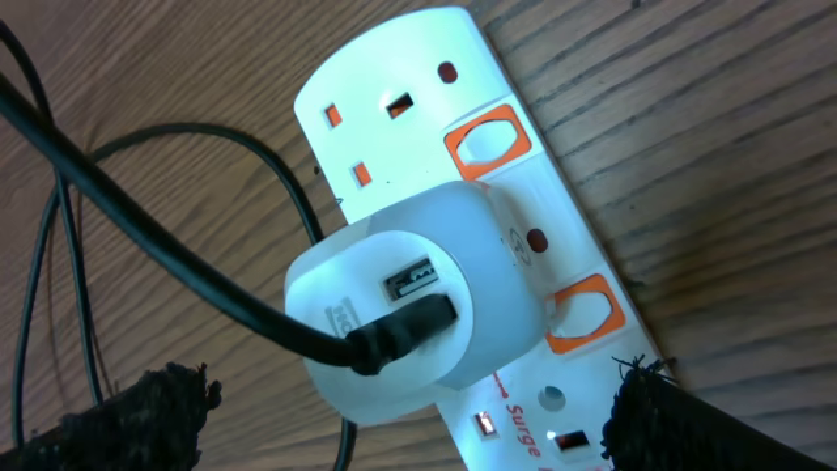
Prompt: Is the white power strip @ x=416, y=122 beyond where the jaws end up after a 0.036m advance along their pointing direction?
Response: Yep.

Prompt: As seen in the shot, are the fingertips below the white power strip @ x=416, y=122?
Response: Yep.

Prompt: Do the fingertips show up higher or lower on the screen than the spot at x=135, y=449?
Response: Higher.

